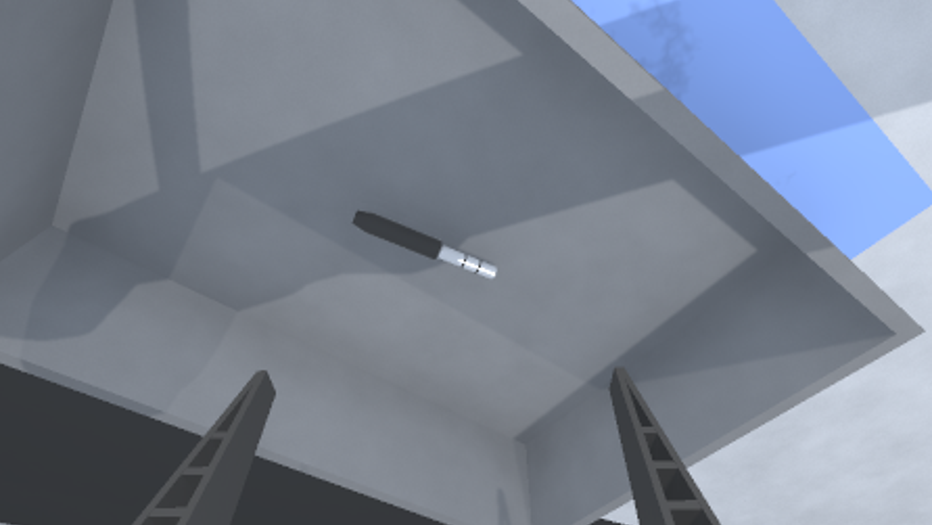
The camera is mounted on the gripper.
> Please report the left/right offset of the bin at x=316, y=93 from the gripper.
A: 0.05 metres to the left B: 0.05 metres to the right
A
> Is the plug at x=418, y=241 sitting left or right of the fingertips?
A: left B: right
A
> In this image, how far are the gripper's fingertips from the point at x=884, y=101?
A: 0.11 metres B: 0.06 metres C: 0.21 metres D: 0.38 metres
C
